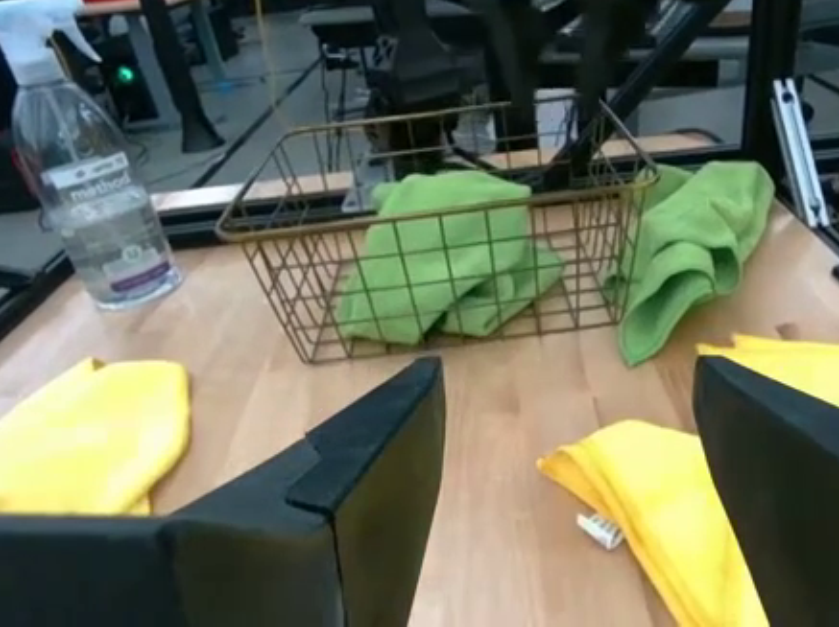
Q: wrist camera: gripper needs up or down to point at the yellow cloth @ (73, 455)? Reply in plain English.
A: The gripper, to aim squarely at the yellow cloth @ (73, 455), must move in the image down.
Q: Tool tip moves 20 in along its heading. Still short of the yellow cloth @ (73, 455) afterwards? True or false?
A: False.
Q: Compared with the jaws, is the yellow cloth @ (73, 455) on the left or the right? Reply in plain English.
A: Relative to the end effector, the yellow cloth @ (73, 455) falls on the left.
